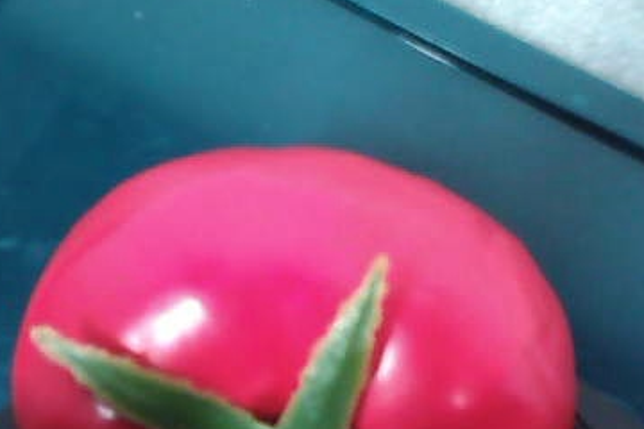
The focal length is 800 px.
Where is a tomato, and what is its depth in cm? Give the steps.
Pixel: (210, 274)
Edges: (13, 386), (575, 386)
Size in pixels = 575 - 13 = 562 px
Real size ≈ 6.0 cm
Distance = focal length * real size / size in pixels = 800 * 6.0 / 562 = 8.5 cm
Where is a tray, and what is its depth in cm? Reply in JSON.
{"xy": [131, 20], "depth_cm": 18.5}
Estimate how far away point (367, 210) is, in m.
0.085
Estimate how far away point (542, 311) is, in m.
0.087
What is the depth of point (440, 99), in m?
0.174
